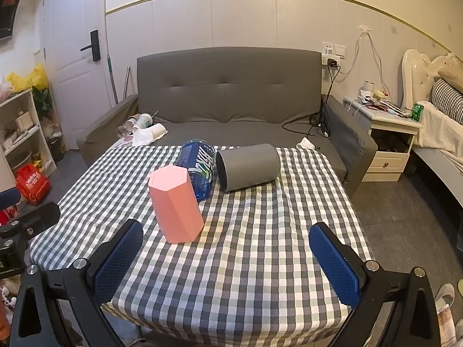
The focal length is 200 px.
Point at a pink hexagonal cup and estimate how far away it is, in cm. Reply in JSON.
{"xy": [174, 200], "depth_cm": 22.6}
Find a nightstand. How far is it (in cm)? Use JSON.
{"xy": [395, 156], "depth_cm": 97.8}
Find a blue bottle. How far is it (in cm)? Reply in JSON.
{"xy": [197, 154], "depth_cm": 33.5}
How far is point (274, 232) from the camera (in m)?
0.276
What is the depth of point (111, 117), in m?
0.996
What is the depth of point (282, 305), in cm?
18.1
